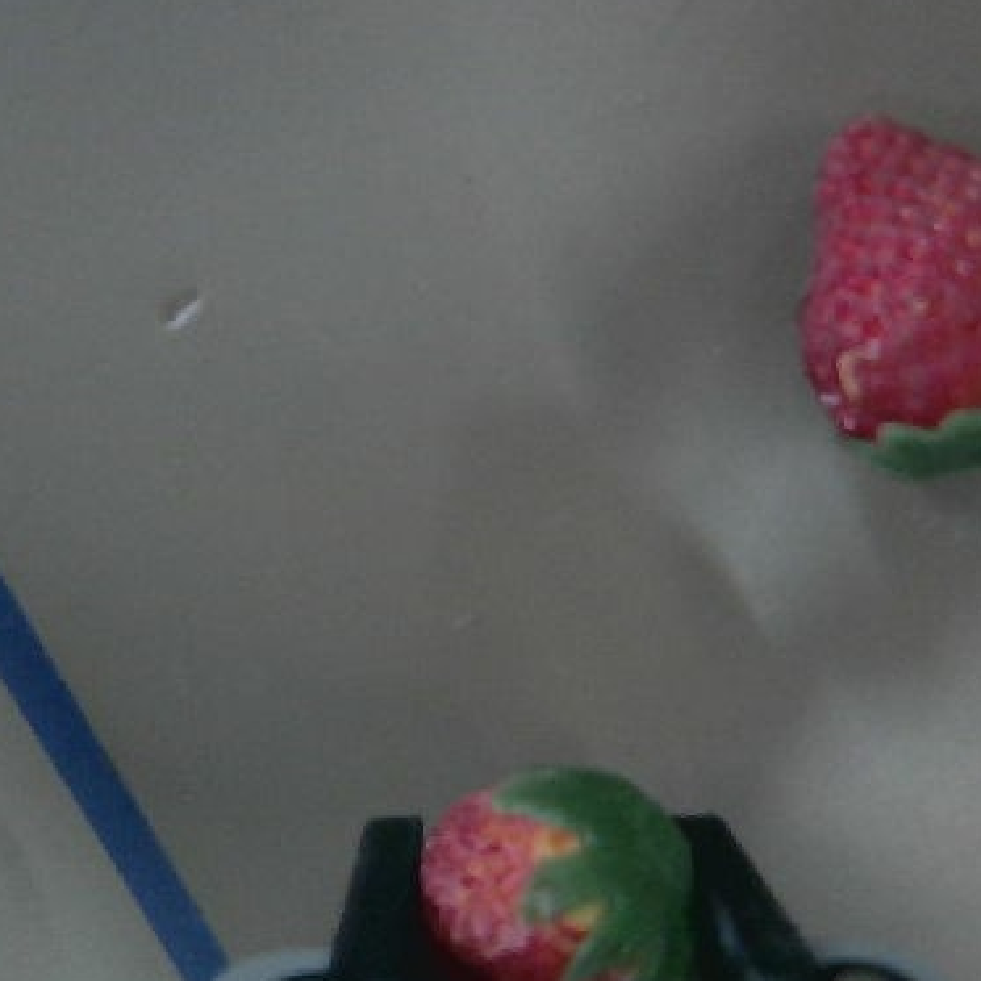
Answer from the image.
Operator: how far do my fingers have to go to hit the strawberry at pixel (971, 327), each way
Robot: right by 3.4 centimeters; up by 7.4 centimeters; back by 4.4 centimeters
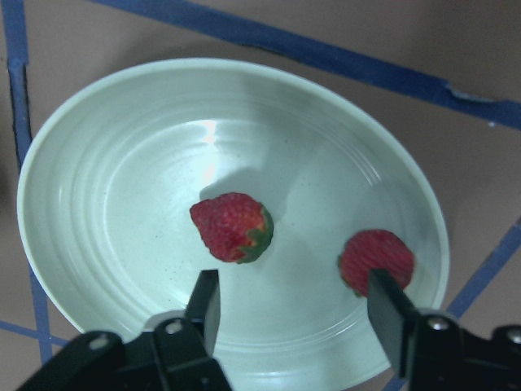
Operator: how far do my fingers have to go to hit the small red strawberry at pixel (234, 224), each way
Robot: left by 2.5 centimeters; up by 2.5 centimeters; forward by 0.5 centimeters
